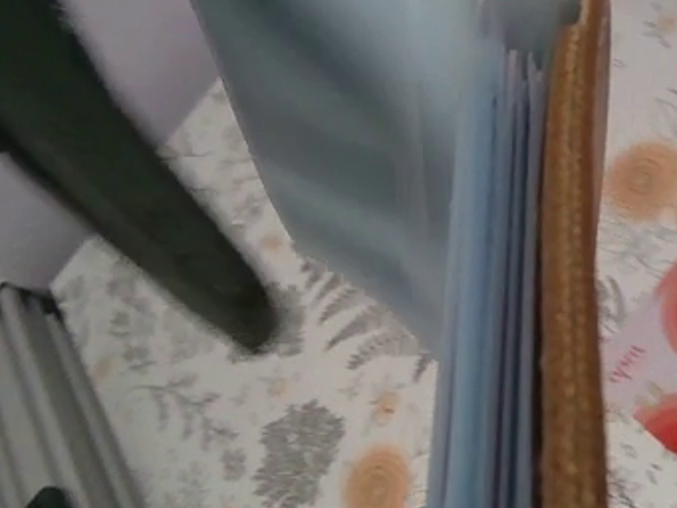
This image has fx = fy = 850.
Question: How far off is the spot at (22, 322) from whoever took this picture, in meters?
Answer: 0.691 m

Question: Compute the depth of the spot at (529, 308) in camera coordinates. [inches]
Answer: 2.7 in

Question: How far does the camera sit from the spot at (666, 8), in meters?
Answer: 0.414 m

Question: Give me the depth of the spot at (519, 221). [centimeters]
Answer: 7.2 cm

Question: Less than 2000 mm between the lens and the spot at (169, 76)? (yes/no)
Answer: Yes

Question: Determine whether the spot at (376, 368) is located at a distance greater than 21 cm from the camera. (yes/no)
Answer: Yes

